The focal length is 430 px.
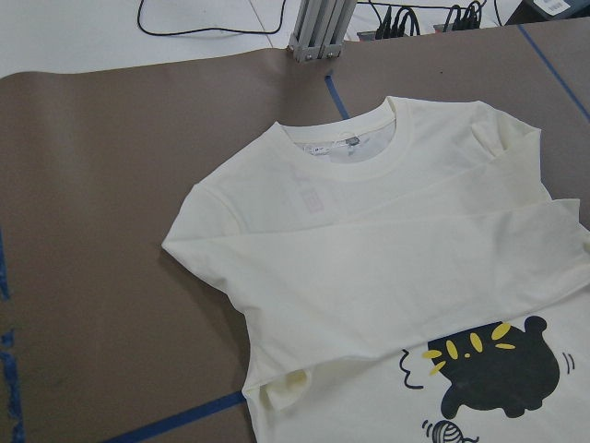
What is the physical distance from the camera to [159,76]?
0.515m

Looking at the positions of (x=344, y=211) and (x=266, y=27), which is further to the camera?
(x=266, y=27)

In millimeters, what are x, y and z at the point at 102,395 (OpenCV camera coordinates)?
(-157, 140, 349)

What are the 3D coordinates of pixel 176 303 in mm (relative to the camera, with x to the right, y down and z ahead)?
(-110, 73, 397)

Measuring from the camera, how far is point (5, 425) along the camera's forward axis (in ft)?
1.067

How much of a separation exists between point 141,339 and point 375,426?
22.1 cm

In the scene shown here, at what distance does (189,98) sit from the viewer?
1.672 ft

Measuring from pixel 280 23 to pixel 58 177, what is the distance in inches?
20.01

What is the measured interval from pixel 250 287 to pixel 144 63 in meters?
0.434

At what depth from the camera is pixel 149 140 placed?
1.545ft

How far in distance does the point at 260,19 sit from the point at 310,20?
278mm

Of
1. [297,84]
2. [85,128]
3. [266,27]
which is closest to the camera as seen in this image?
[85,128]

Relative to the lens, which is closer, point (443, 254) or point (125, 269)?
point (125, 269)

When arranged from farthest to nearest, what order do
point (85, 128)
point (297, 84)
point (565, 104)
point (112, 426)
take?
point (565, 104) > point (297, 84) > point (85, 128) > point (112, 426)

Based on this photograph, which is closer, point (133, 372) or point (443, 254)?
point (133, 372)

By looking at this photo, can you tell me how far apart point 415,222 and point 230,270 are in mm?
220

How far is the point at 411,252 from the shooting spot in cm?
47.2

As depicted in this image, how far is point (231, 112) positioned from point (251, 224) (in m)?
0.152

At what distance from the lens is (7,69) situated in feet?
1.958

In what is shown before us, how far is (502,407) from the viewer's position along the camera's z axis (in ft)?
1.354

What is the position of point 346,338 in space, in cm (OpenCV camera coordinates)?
(4.8, 10.9, 40.8)

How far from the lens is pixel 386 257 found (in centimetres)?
46.2

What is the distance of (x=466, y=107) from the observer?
608 mm
